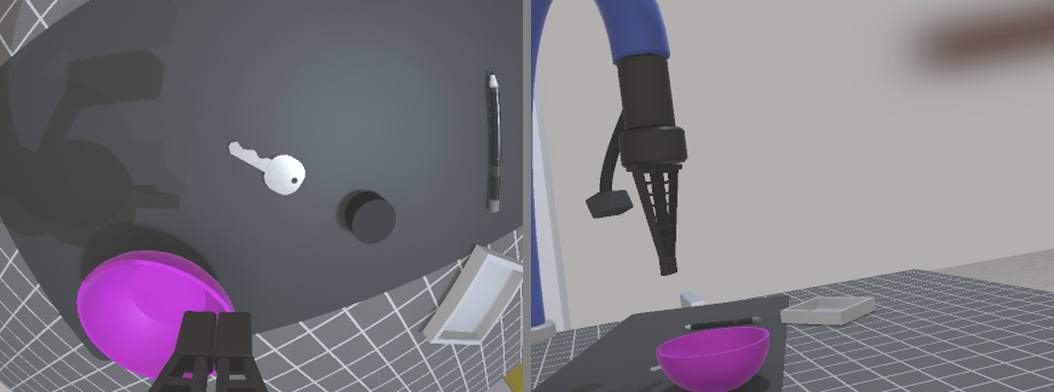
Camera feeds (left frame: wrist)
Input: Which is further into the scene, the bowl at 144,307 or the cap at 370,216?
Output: Of the bowl at 144,307 and the cap at 370,216, the more distant from the viewpoint is the bowl.
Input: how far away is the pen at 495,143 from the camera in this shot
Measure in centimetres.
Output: The pen at 495,143 has a depth from the camera of 17.3 centimetres.
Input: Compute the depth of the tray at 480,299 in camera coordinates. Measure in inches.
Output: The range from the camera to the tray at 480,299 is 9.0 inches.
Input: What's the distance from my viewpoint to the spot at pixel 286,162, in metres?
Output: The depth of the spot at pixel 286,162 is 0.176 metres.
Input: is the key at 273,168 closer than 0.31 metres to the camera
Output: Yep.
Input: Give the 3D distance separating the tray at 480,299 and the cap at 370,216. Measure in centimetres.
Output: The distance of the tray at 480,299 from the cap at 370,216 is about 18.4 centimetres.
